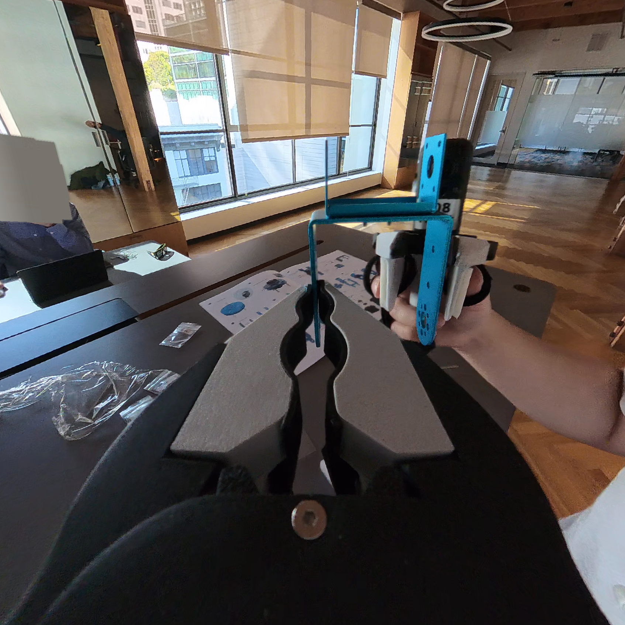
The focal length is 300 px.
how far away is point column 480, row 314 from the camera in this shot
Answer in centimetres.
28.5 cm
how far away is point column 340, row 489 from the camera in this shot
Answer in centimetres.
30.8 cm
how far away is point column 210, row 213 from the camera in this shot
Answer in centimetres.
368.7 cm
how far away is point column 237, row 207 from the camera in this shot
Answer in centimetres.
394.2 cm
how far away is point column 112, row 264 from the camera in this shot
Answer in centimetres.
173.7 cm
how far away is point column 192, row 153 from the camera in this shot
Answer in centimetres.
361.1 cm
